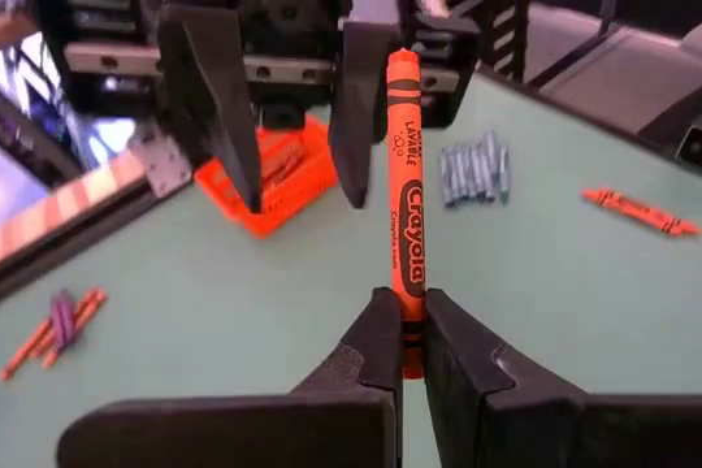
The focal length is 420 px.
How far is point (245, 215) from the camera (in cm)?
46.0
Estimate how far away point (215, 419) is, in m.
0.036
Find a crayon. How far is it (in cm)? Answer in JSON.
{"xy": [402, 65], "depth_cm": 10.2}
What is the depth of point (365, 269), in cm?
42.7
